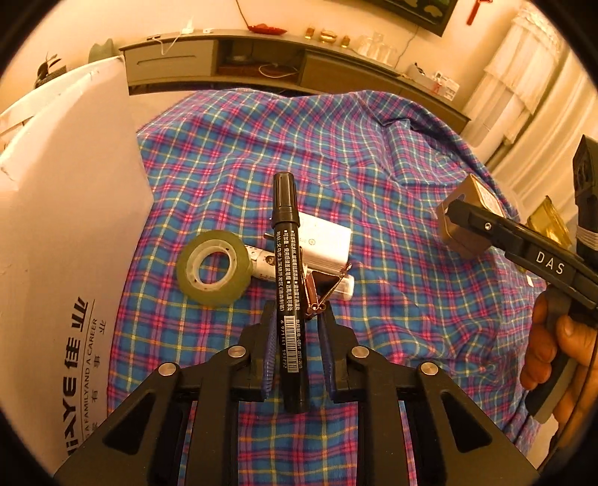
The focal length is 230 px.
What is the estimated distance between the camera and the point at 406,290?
0.552ft

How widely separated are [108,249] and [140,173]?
2.30 inches

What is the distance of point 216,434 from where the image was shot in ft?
0.14

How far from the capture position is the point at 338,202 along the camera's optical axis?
7.57 inches

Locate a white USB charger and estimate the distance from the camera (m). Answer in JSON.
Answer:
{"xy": [326, 245], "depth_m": 0.150}

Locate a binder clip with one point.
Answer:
(323, 290)

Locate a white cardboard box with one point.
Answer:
[67, 224]

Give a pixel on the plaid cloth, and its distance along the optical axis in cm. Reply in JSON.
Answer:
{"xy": [336, 150], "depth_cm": 25.1}

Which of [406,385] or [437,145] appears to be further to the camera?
[437,145]

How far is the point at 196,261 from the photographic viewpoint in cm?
13.8

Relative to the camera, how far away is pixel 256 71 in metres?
1.00

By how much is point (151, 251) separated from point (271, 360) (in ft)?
0.37

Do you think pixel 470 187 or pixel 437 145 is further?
pixel 437 145

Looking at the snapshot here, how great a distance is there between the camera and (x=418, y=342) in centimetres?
12.1

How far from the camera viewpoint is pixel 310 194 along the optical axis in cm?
19.1

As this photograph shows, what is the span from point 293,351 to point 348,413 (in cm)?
5.5

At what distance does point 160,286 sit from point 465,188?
0.24m

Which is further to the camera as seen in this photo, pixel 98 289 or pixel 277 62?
pixel 277 62

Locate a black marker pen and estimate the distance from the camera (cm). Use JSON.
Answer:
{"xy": [288, 284], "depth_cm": 11.8}

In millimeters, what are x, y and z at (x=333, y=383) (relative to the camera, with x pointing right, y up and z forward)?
(13, -45, 67)

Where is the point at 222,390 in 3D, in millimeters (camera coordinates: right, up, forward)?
(-22, -43, 58)

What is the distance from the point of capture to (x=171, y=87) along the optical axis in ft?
3.70
